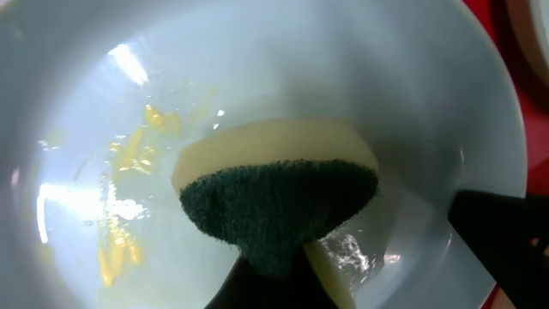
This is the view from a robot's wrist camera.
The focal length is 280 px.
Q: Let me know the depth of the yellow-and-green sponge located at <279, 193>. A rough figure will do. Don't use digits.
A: seven centimetres
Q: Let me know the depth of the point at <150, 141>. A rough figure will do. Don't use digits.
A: nine centimetres
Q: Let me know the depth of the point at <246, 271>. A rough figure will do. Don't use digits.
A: seven centimetres
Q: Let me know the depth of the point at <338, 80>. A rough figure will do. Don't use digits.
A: nine centimetres
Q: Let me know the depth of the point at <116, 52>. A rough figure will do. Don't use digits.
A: eight centimetres
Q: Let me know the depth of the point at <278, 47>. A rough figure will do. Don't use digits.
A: nine centimetres
